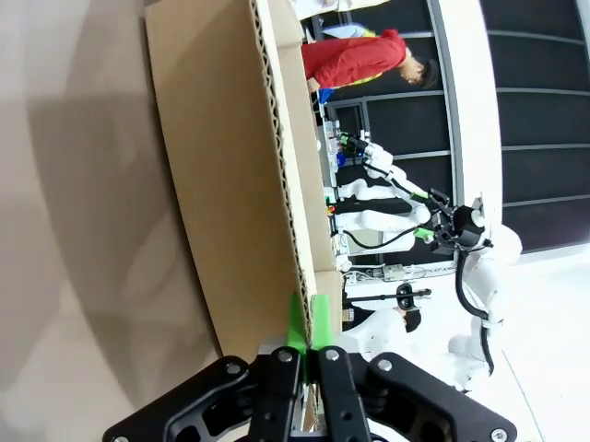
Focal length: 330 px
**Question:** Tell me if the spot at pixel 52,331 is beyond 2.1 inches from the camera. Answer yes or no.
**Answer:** Yes

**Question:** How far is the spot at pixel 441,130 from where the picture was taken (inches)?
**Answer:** 166.7 inches

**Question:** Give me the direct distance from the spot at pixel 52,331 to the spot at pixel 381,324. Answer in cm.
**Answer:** 89.0 centimetres

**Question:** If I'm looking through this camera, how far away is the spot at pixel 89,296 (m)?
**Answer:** 0.156 metres

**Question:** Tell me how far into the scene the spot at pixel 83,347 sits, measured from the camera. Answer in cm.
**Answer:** 14.4 centimetres

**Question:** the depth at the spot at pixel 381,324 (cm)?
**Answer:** 90.5 centimetres

